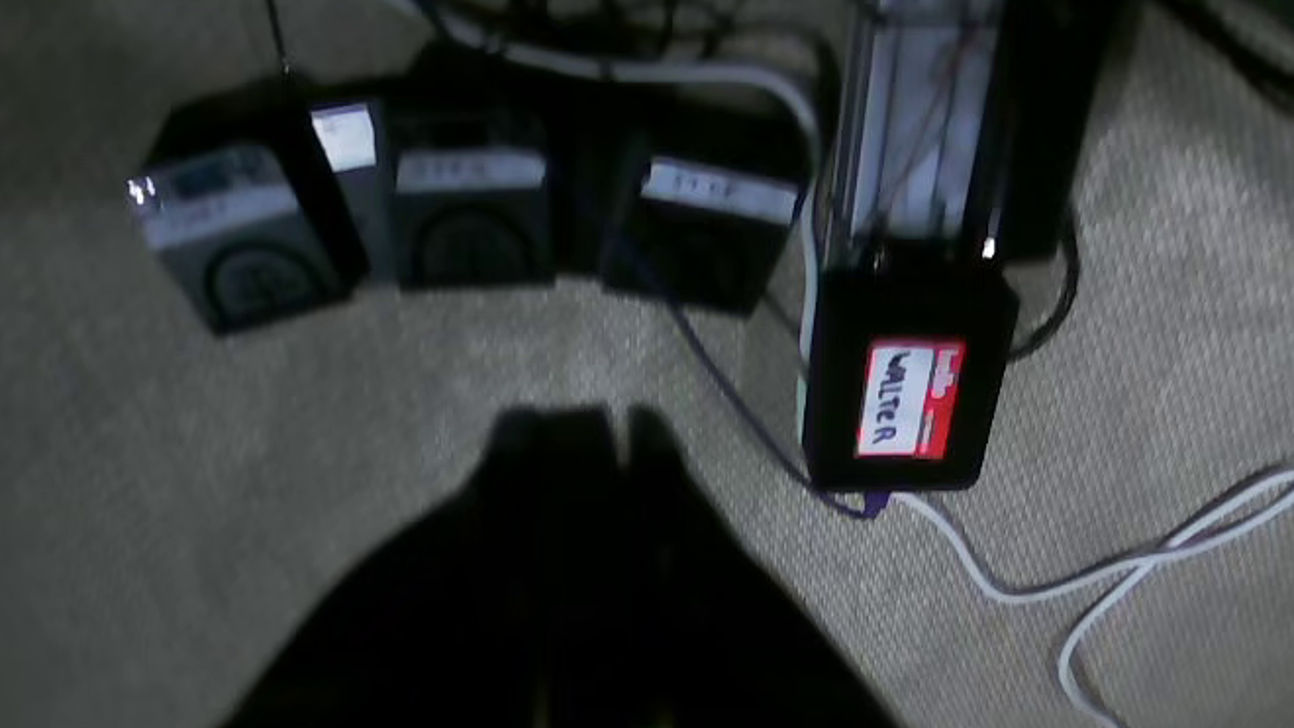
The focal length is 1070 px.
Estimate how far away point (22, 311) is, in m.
0.673
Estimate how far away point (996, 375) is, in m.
0.574
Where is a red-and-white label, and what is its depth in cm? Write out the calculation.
Position in the image: (910, 391)
Edge pixels: (900, 455), (919, 337)
Size in the image = sqrt((919 - 900)^2 + (455 - 337)^2) = 120 px
Actual size ≈ 6.7 cm
Depth = focal length * actual size / size in the image = 1070 * 6.7 / 120 = 59.7 cm
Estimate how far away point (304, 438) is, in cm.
72.4
